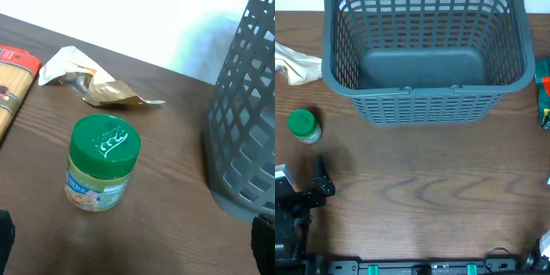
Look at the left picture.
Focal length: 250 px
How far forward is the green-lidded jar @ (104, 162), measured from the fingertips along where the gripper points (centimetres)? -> 10.9
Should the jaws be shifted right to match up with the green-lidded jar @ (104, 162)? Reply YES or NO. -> NO
